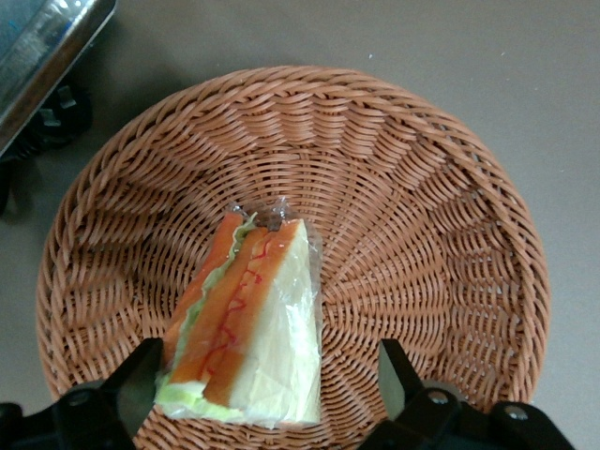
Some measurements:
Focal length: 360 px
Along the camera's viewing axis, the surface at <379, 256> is 0.24 meters out.
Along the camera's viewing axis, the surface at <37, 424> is 0.10 meters out.
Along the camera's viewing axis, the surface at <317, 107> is 0.20 meters out.
